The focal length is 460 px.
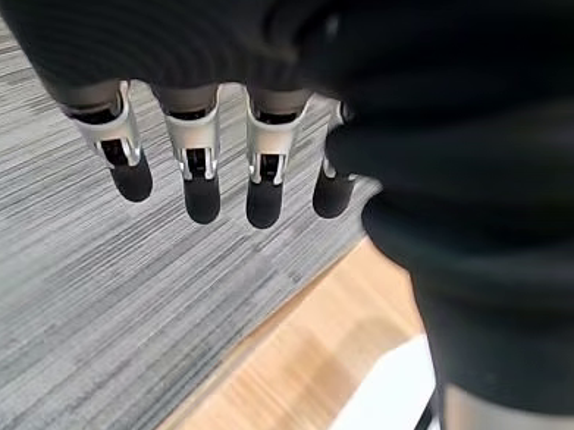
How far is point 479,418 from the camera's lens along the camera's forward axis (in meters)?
0.06

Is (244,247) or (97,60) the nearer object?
(97,60)

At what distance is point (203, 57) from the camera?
7.2cm

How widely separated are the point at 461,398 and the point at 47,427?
0.55m

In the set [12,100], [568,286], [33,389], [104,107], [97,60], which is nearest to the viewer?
[568,286]

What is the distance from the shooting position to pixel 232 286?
702 millimetres

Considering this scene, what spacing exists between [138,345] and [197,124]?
508 millimetres

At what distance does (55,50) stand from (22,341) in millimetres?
547

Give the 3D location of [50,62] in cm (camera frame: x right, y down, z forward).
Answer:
(-4.1, -2.6, 7.9)

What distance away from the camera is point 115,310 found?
1.931 ft

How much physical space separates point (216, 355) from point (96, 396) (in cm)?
17.4

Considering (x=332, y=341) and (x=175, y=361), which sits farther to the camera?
(x=175, y=361)

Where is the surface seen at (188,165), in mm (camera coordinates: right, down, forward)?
(-35, -18, 165)

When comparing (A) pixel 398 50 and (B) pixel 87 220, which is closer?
(A) pixel 398 50

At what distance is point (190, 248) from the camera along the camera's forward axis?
0.70 meters

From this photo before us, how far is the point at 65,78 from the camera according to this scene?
8.3cm

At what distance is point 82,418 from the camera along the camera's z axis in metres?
0.49

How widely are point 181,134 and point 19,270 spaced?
52.4 centimetres

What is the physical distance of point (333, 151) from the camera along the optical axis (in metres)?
0.07

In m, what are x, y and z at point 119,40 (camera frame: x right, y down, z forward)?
(-0.025, -0.026, 0.071)

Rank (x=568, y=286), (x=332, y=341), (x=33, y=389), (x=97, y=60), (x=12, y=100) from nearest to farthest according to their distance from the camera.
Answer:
(x=568, y=286) < (x=97, y=60) < (x=332, y=341) < (x=33, y=389) < (x=12, y=100)

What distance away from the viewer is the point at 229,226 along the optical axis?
0.77m

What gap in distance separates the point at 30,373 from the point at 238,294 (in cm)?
31.4
